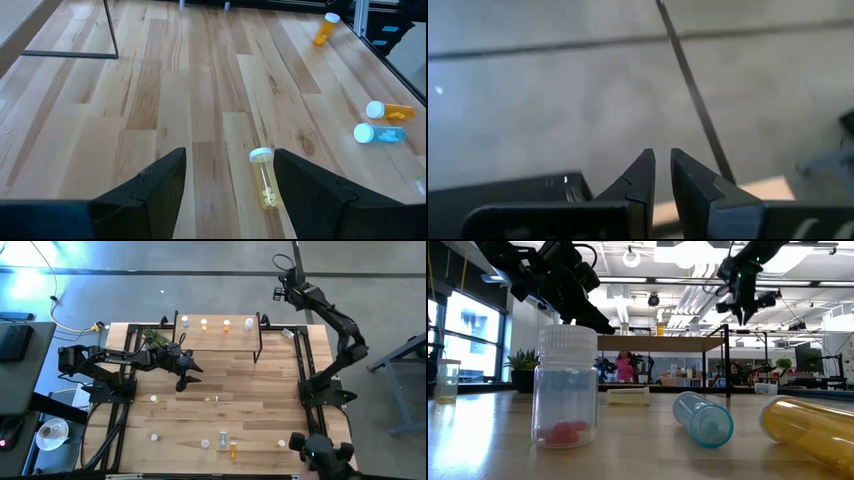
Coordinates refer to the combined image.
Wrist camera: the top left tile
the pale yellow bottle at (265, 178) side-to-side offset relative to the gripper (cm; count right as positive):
4.8
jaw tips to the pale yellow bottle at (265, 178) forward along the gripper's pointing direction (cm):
11.4
